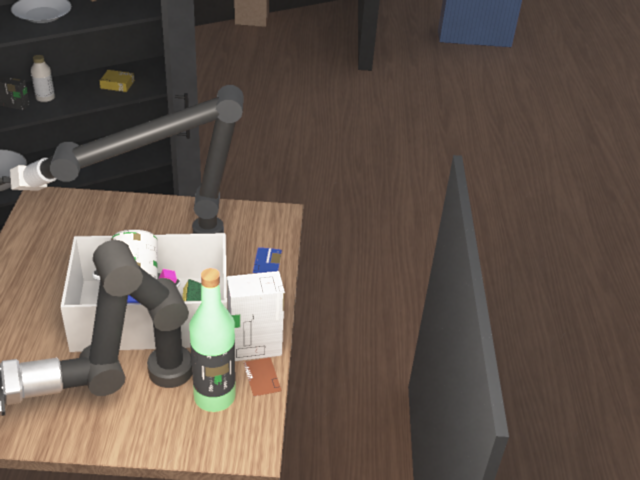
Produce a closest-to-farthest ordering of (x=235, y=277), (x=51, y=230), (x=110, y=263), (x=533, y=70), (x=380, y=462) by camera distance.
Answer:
(x=110, y=263) → (x=235, y=277) → (x=51, y=230) → (x=380, y=462) → (x=533, y=70)

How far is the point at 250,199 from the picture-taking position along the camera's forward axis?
9.994ft

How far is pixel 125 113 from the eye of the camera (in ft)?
9.254

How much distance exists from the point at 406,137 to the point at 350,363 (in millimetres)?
1279

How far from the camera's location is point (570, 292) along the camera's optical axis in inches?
108.62

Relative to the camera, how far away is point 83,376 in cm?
140.3

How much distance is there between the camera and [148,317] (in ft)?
5.063

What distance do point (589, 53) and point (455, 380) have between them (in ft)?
9.638

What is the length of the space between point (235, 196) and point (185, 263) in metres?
1.346

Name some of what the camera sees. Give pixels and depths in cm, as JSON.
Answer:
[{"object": "card", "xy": [267, 260], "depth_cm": 181.4}]

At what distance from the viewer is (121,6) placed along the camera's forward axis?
2442mm

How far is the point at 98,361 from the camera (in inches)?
55.19

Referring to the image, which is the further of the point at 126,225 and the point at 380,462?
the point at 380,462

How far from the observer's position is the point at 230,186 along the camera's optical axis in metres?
3.100

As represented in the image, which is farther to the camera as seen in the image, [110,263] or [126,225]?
[126,225]

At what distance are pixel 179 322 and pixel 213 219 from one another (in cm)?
42.6

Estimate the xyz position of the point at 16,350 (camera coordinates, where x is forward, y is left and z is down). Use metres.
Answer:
(1.576, 0.578, 0.210)

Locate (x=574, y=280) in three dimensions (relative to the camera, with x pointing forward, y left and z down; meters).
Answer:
(2.806, -0.863, 0.137)
